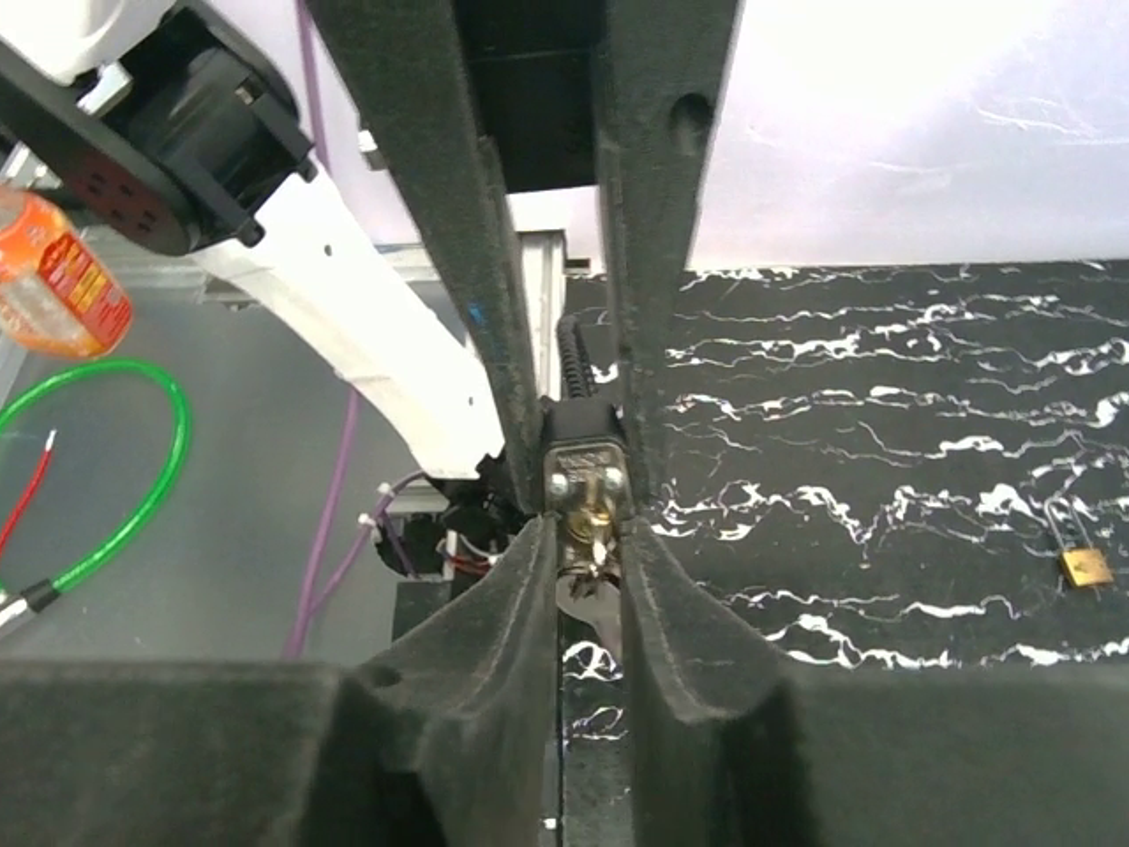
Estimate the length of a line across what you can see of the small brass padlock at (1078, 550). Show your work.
True span: about 7.3 cm
Edges: (1056, 498), (1093, 585)
Apparent span = sqrt((1093 - 1056)^2 + (585 - 498)^2) = 95 px
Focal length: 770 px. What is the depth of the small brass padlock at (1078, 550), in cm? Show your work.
Distance = focal length * true span / apparent span = 770 * 7.3 / 95 = 59.2 cm
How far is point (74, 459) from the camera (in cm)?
64.9
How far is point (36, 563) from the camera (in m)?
0.60
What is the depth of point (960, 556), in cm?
58.9
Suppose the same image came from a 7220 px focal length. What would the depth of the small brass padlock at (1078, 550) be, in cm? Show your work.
Distance = focal length * true span / apparent span = 7220 * 7.3 / 95 = 554.8 cm
